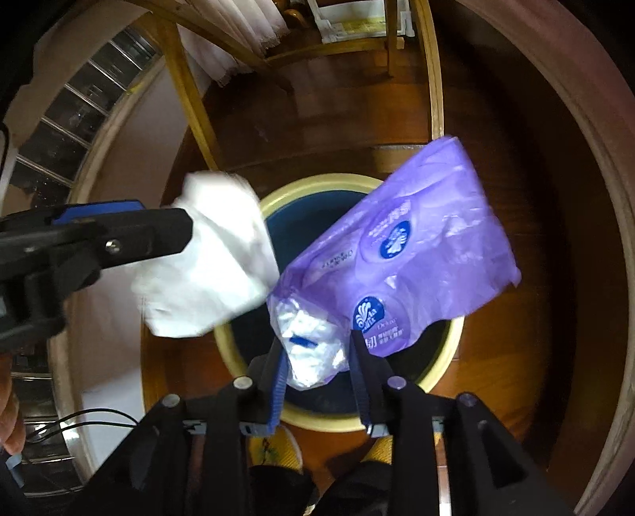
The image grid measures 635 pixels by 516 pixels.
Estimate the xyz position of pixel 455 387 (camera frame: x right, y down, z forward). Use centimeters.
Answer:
(25.2, 21.1, 35.8)

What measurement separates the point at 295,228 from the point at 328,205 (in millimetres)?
46

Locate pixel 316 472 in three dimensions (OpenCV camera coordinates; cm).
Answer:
(-0.3, 42.8, 39.2)

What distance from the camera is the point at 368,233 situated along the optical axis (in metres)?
0.106

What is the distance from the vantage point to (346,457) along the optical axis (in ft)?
1.262

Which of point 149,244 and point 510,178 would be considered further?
point 510,178

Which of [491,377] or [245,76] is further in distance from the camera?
[245,76]

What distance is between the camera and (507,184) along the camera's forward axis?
38.9 centimetres

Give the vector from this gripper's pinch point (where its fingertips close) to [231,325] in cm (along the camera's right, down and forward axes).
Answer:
(-9.1, 1.8, 10.7)

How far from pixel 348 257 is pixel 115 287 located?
1.894 feet

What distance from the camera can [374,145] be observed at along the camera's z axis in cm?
31.0

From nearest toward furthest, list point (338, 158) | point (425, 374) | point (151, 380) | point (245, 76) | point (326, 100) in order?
point (425, 374)
point (338, 158)
point (151, 380)
point (326, 100)
point (245, 76)

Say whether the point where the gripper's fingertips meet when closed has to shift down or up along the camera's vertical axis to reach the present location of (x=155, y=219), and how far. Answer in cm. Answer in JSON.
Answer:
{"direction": "up", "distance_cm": 5.5}

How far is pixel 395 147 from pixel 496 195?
0.285m

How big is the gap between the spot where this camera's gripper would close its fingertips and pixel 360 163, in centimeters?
29.2

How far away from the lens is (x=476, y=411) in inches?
2.10

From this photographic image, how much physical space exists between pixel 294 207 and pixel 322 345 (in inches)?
7.01

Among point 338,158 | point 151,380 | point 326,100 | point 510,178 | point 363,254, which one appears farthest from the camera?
point 326,100

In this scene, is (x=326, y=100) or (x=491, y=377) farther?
(x=326, y=100)

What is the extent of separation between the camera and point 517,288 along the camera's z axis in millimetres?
351

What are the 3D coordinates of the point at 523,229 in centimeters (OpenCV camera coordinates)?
(42.7, -9.0, 36.4)

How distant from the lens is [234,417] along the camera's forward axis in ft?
0.182

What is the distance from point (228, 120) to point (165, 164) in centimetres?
26.6

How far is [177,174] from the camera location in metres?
0.591

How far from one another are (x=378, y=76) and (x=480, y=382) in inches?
32.63

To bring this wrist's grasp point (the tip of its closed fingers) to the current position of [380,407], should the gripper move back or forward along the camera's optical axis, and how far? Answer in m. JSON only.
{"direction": "back", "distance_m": 0.064}

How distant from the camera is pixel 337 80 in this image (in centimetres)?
57.4
